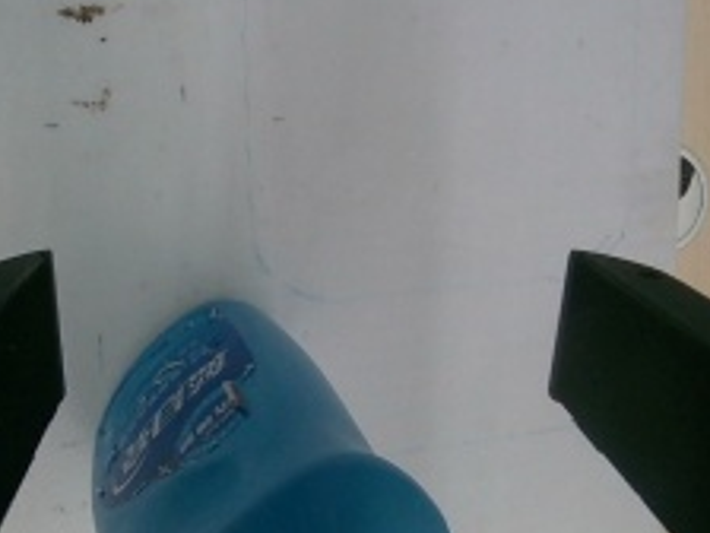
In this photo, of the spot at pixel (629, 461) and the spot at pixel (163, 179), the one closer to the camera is the spot at pixel (629, 461).
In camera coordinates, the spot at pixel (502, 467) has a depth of 0.33 m.
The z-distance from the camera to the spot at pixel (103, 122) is 0.25 m.
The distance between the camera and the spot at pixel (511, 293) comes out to 0.32 m.
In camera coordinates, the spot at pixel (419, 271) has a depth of 0.31 m.
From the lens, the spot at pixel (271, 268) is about 0.28 m away.
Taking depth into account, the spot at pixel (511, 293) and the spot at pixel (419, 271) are 0.05 m apart.
